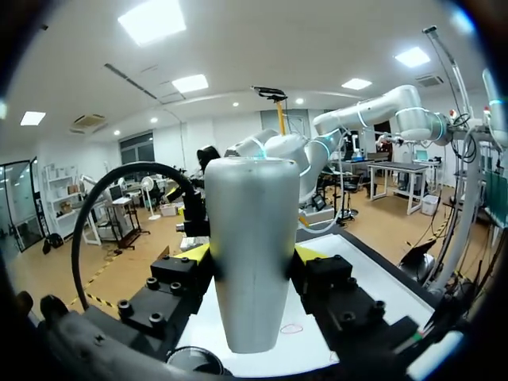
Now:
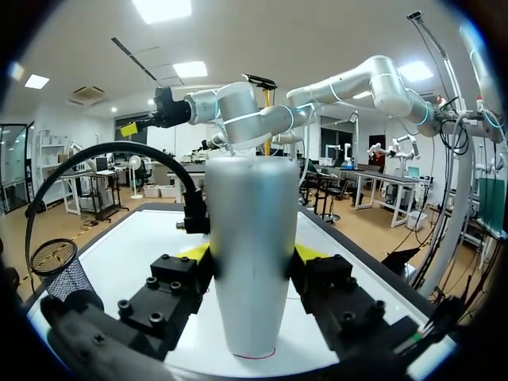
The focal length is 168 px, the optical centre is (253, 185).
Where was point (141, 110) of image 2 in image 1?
[145, 129]
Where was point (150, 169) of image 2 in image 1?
[163, 187]
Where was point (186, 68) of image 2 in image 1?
[186, 83]
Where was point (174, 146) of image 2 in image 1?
[183, 160]
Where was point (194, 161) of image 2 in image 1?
hidden
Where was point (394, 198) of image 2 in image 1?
[407, 185]
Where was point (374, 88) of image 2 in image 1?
[400, 120]
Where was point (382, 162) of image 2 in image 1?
[390, 148]
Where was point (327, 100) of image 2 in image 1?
[354, 127]
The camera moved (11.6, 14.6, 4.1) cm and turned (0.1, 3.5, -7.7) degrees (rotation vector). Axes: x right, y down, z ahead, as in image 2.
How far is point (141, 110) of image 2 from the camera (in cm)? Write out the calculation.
Match in image 1: (145, 129)
Lens distortion: too large to triangulate
Depth by eye ≈ 435.3 cm
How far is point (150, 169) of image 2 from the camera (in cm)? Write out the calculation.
Match in image 1: (163, 187)
Lens distortion: too large to triangulate
Depth by eye ≈ 430.9 cm
